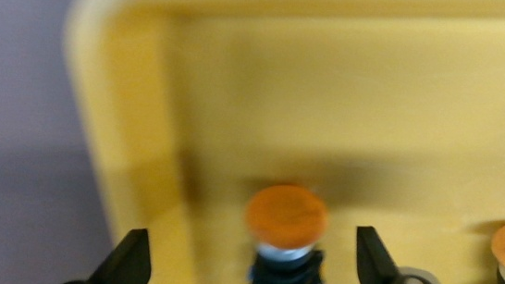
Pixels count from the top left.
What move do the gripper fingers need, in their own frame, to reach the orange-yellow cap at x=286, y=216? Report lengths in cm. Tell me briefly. That's 1.5 cm right, 0.7 cm up and 0.4 cm forward.
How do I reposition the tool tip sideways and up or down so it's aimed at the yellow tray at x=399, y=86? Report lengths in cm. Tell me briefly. Roughly 6.4 cm right and 6.8 cm up.
